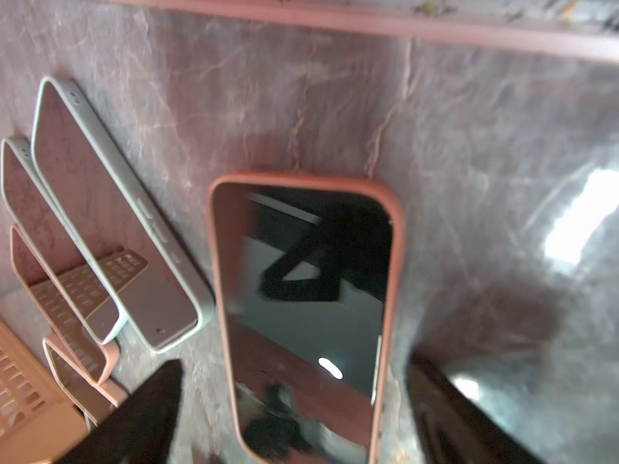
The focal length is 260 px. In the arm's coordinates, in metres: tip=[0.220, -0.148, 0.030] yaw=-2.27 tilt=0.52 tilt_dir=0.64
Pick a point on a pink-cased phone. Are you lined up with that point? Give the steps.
Pink-cased phone: at (306, 301)
Where the gripper would land: (311, 345)
Gap right in the image ≈ -0.002 m
Gap up in the image ≈ 0.019 m
Image right, in the arm's axes = (cos(yaw), sin(yaw)) = (cos(-2.27), sin(-2.27)) = (-0.644, -0.765)
Image up, in the arm's axes = (-sin(yaw), cos(yaw)) = (0.765, -0.644)
Move = gap right × image right + gap up × image up = -0.002 × (-0.644, -0.765) + 0.019 × (0.765, -0.644) = (0.016, -0.011) m
Target = tip + move = (0.220, -0.148) + (0.016, -0.011) = (0.236, -0.159) m
Distance to move = √(0.016² + (-0.011)²) = 0.019 m
Lined up (within 0.02 m)? 0.019 < 0.02, so yes
